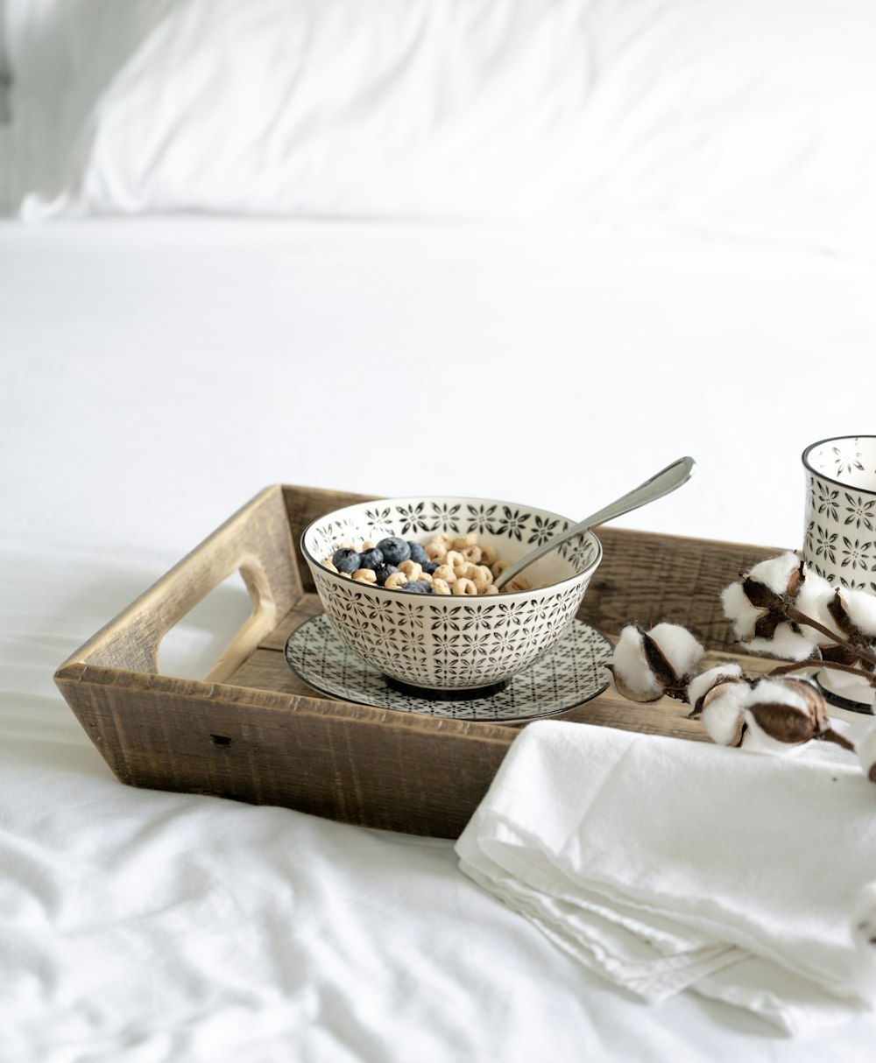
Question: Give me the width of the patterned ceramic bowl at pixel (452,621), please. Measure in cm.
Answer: That'd be about 13.2 centimeters.

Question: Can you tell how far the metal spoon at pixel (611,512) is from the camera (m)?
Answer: 0.918 meters, roughly.

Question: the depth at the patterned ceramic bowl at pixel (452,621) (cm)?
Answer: The depth is 85.9 centimeters.

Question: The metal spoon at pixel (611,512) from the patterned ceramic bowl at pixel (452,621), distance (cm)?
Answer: They're about 11.5 centimeters apart.

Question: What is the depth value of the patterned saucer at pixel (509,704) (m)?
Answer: The depth is 0.899 meters.

